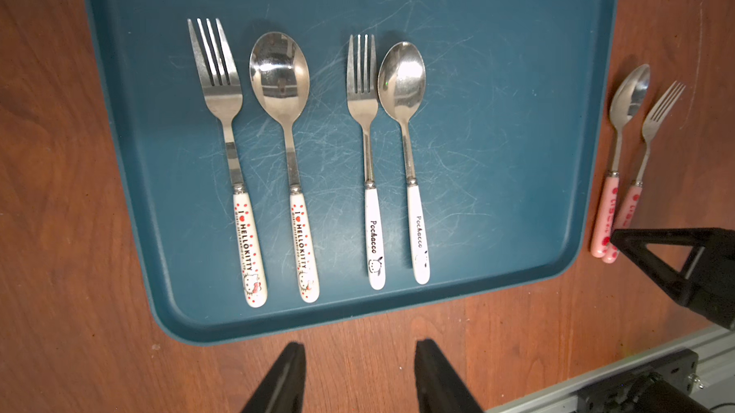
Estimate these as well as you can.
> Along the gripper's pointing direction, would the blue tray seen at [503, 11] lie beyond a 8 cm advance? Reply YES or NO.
YES.
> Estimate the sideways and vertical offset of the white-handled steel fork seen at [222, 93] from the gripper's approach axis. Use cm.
Left 9.2 cm / up 5.9 cm.
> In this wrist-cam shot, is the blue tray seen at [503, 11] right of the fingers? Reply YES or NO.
YES.
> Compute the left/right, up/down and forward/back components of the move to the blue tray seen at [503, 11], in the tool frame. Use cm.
Right 11.0 cm / up 10.7 cm / forward 19.0 cm.
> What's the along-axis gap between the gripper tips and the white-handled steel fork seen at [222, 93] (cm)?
12.1 cm.
